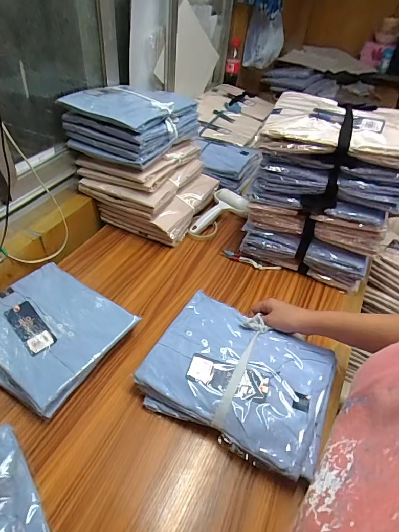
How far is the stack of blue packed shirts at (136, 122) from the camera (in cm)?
76.4
